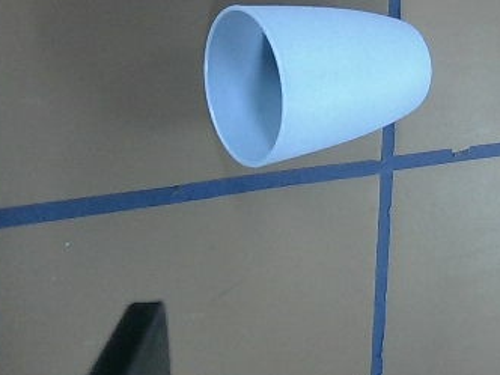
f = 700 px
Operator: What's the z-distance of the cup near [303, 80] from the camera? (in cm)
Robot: The camera is 32.3 centimeters from the cup near [303, 80].
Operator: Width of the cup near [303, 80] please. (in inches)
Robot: I'd estimate 2.8 inches.
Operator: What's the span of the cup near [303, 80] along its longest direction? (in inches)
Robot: close to 4.7 inches
